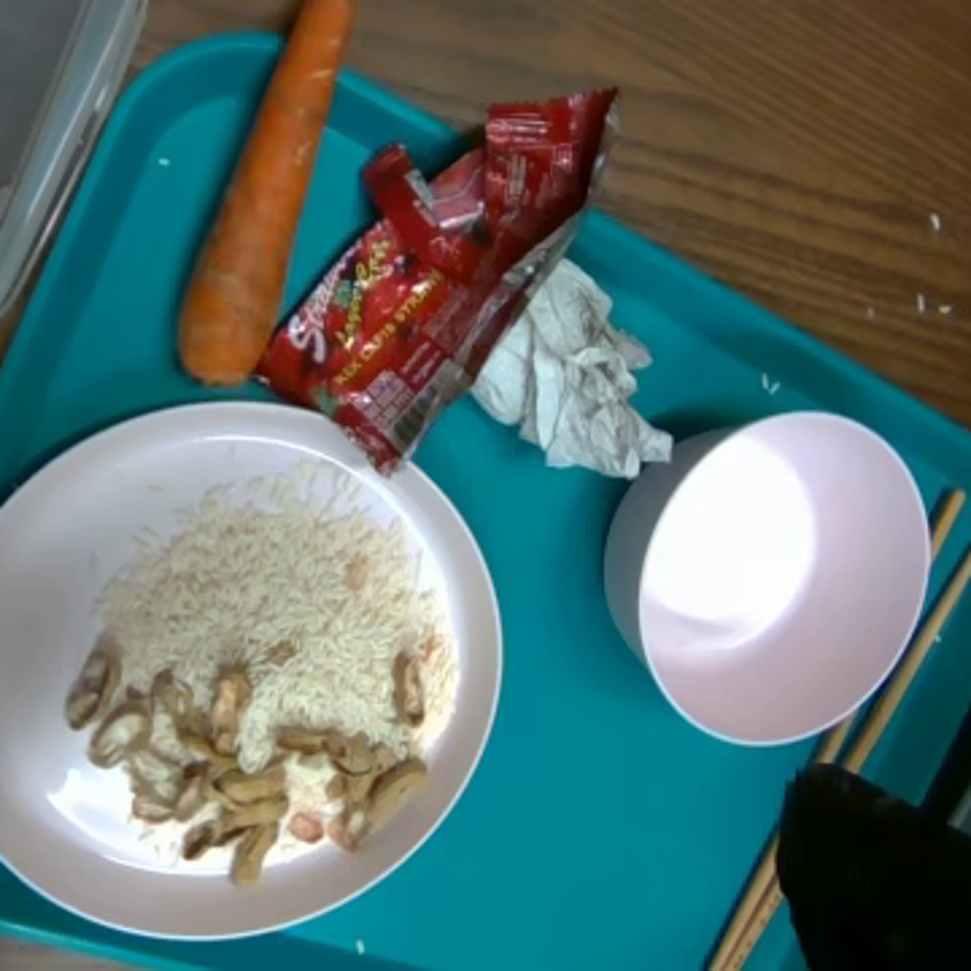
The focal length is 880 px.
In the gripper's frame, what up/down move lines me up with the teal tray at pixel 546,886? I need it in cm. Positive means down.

23.0

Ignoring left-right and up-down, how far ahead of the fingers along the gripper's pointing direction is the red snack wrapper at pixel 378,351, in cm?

20.5

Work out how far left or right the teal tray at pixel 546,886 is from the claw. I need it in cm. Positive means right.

7.4

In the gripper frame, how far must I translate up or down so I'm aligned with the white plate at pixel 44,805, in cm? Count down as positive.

15.0

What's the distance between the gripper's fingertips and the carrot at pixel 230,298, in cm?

19.2

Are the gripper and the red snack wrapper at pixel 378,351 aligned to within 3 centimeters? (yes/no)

yes

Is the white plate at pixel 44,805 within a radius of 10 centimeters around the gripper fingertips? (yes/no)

no

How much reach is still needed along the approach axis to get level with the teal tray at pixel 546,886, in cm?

17.8

